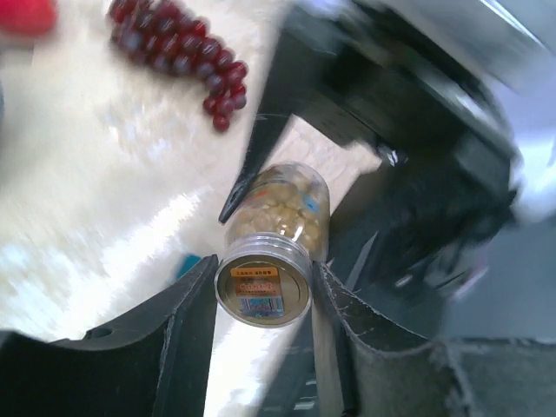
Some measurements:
Input: How far off is the spot at pixel (384, 309) from whoever took this picture?
Output: about 15.4 inches
Input: Between the spot at pixel (340, 76) and the spot at pixel (252, 88), which is at greater depth?
Output: the spot at pixel (252, 88)
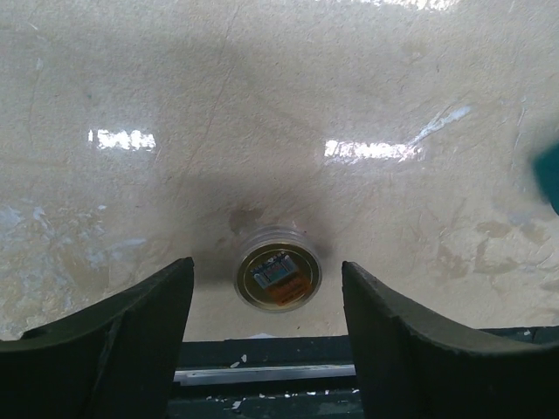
Input: How far off is the spot at pixel (31, 224) from whoever took this picture?
Output: about 5.5 inches
Input: Between the spot at pixel (353, 341) and the spot at pixel (64, 311), which is at greater depth?
Output: the spot at pixel (64, 311)
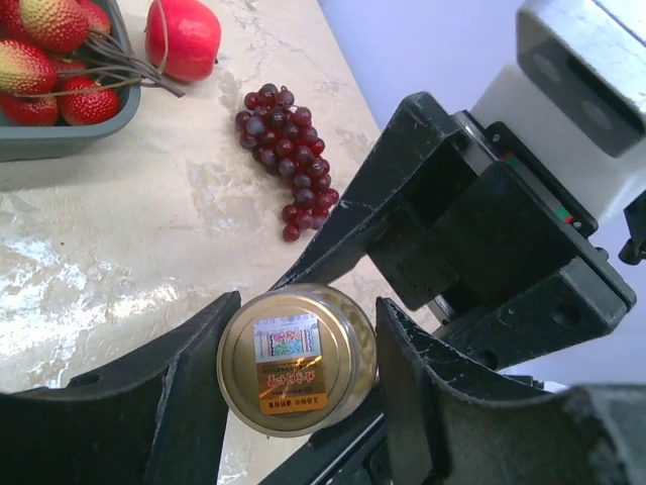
Input: How far off is the spot at pixel (480, 303) from whoever took this picture?
Output: about 5.7 inches
Input: Between the spot at pixel (26, 299) and the spot at pixel (233, 437), which is at greater depth?
Output: the spot at pixel (233, 437)
